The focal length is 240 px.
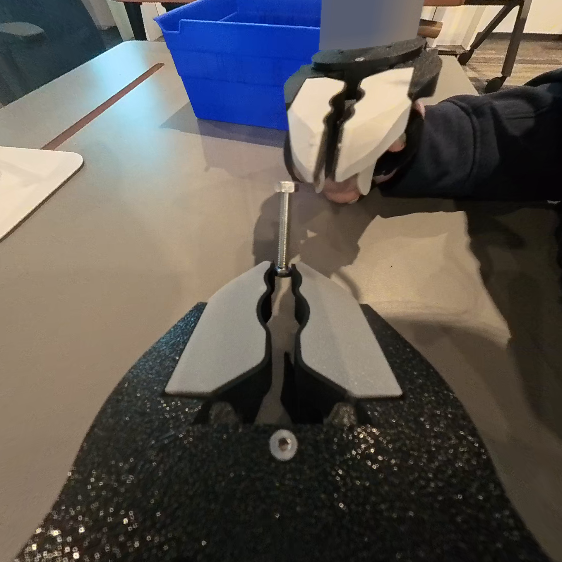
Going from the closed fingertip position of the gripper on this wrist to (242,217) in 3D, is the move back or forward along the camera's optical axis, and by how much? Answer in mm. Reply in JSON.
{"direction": "forward", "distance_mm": 91}

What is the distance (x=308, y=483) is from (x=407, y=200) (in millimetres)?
266

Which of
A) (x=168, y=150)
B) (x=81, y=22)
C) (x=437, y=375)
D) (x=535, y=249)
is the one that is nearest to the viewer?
(x=437, y=375)

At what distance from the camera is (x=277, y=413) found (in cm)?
14.1

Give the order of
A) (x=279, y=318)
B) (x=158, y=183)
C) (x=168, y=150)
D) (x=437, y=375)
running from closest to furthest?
(x=437, y=375) < (x=279, y=318) < (x=158, y=183) < (x=168, y=150)

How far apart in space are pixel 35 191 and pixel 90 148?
3.76 inches

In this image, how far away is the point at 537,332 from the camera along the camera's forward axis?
6.44 inches

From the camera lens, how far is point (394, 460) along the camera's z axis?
0.156 feet

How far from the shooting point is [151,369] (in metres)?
0.069

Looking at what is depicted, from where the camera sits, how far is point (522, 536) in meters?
0.042

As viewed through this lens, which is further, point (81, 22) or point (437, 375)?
point (81, 22)

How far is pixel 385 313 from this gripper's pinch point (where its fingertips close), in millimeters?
89

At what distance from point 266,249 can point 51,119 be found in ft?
1.412

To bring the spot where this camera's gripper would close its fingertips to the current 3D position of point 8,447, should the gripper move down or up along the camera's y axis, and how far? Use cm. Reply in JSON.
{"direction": "down", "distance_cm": 10.4}

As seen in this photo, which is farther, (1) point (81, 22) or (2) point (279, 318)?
(1) point (81, 22)

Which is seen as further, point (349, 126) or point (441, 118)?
point (441, 118)

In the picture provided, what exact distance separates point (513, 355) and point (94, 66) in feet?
2.684

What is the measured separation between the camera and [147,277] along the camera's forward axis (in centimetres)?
19.7

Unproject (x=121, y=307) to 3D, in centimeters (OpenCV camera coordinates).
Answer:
(-12.3, 2.0, 18.2)

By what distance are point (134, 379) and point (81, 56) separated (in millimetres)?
1368

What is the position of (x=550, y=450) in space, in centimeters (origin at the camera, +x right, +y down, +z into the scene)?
(14.6, 9.2, 12.8)

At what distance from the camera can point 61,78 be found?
45.8cm

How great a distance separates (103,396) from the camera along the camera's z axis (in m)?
0.148

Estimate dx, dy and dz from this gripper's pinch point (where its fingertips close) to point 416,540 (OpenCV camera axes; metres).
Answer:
(0.021, 0.051, -0.106)

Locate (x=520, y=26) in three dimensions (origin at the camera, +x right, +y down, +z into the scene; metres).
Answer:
(1.762, -1.876, 1.736)

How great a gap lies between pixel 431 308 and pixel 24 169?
45.8 cm

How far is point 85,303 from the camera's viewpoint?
0.185 metres
